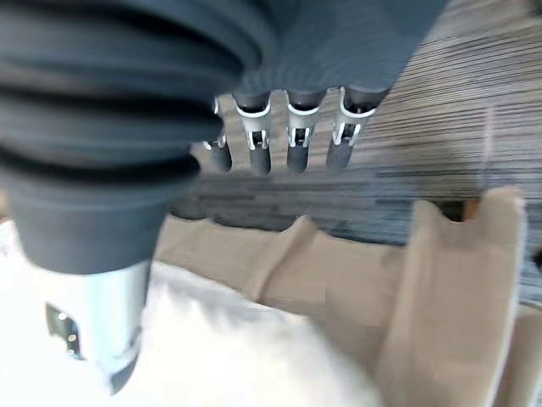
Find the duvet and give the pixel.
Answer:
(237, 348)

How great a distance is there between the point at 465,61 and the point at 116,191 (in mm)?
685

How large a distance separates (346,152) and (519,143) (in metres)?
0.594

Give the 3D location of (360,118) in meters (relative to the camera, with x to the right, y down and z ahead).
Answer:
(0.044, -0.042, 0.114)

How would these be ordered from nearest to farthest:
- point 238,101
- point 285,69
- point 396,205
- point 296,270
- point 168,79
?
point 168,79 < point 285,69 < point 238,101 < point 296,270 < point 396,205

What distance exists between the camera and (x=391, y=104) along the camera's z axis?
609 mm

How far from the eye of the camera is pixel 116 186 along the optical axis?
61 millimetres

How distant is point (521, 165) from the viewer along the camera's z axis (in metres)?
0.523

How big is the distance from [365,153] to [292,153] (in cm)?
59.1

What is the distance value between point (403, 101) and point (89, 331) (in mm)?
696

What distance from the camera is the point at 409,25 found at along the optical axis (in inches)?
2.63

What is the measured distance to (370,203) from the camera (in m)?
0.729

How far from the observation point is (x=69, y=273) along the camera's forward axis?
70mm

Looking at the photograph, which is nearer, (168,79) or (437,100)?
(168,79)

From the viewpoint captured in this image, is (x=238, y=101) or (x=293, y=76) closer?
(x=293, y=76)

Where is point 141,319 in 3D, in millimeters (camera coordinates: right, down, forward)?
(-43, 38, 99)

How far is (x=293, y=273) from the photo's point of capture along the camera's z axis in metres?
0.467

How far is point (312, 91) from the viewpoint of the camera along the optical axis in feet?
0.312
